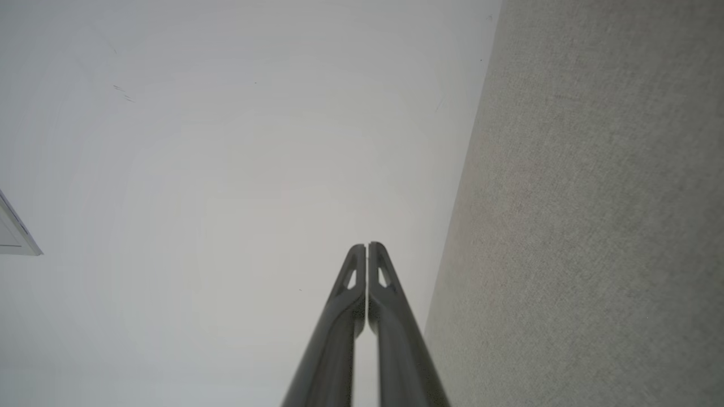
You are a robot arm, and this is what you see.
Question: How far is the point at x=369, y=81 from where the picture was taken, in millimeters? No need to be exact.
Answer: 483 mm

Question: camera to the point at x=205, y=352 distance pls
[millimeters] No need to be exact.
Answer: 706 mm

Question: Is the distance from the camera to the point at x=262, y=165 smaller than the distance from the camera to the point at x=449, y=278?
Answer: no

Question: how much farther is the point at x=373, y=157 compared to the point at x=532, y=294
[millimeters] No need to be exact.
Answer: 317 mm

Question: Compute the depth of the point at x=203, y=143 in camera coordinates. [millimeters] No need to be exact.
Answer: 510 mm

